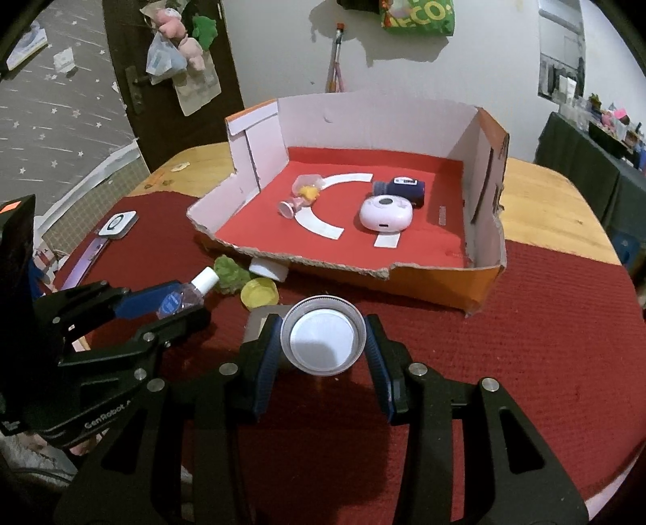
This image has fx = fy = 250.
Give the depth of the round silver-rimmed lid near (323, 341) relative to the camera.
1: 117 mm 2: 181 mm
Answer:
1
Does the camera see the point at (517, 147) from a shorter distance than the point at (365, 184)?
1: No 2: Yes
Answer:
1
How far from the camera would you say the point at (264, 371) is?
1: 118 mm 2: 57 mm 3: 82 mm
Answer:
3
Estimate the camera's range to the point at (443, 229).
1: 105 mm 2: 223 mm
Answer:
2
